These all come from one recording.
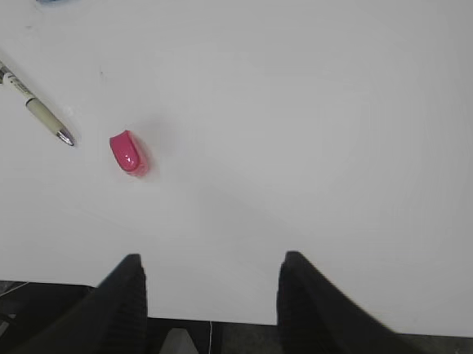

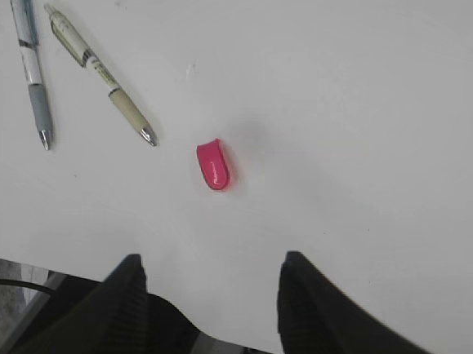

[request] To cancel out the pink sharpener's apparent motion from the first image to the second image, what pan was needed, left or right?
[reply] right
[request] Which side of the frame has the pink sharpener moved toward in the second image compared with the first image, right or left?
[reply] right
